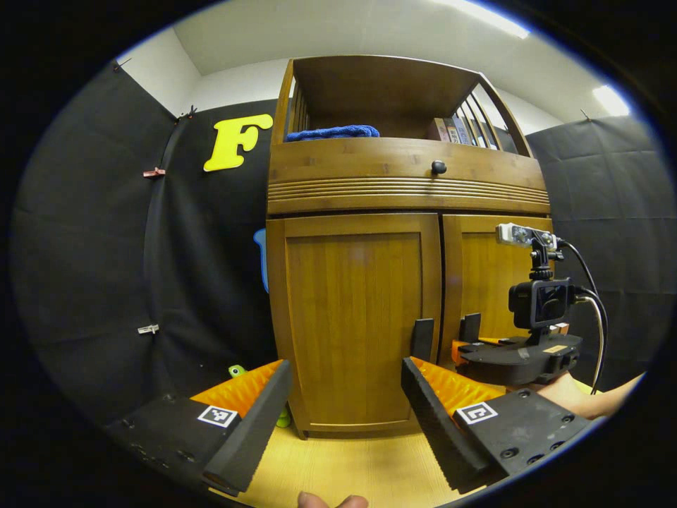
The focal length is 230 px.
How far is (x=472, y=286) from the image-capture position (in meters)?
0.349

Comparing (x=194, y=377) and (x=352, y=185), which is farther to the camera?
(x=194, y=377)

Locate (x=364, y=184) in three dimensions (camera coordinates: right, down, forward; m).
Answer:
(0.042, -0.131, 0.357)

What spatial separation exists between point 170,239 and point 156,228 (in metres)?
0.100

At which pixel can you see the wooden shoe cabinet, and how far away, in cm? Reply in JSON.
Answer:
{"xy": [407, 190], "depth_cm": 35.3}

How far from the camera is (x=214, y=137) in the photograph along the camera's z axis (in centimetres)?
80.5

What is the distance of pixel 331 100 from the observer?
664 millimetres

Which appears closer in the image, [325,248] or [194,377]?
[325,248]

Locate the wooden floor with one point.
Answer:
(350,466)

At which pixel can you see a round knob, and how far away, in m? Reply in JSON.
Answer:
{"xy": [438, 167], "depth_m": 0.329}

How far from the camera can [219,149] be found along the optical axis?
80.4 centimetres

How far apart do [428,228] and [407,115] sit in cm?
73.9

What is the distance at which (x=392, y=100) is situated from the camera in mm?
650

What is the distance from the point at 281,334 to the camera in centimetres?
36.3

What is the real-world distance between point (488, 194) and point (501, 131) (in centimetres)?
94.5

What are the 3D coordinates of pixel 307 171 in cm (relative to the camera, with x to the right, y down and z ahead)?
(-5.4, -16.1, 36.2)

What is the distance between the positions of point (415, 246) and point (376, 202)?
10.3cm

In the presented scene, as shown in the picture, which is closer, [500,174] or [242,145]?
[500,174]

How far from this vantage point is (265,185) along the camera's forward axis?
31.78 inches

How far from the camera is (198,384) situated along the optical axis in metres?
0.804

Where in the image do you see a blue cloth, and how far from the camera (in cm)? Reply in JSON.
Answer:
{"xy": [333, 132], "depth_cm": 40.7}
